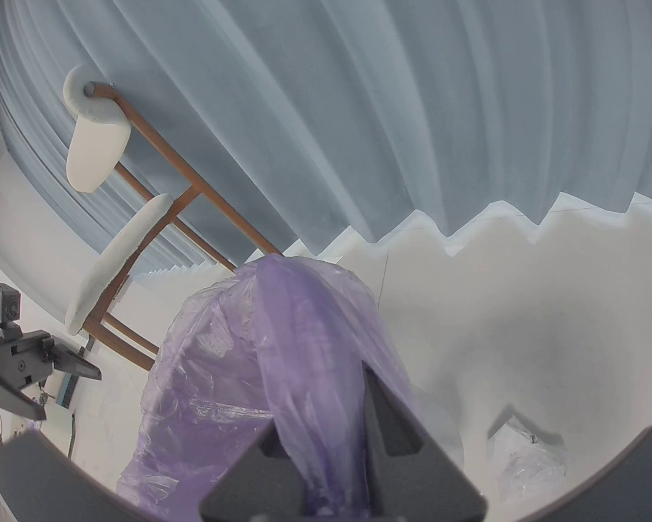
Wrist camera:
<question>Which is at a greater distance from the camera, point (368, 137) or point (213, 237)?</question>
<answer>Point (213, 237)</answer>
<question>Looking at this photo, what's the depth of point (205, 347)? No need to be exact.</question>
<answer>~161 mm</answer>
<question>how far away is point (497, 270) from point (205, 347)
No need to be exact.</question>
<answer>~483 mm</answer>
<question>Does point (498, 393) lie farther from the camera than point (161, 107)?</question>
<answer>Nope</answer>
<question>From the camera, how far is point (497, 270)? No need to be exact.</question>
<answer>~371 mm</answer>
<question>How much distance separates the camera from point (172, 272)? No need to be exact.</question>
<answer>~1296 mm</answer>
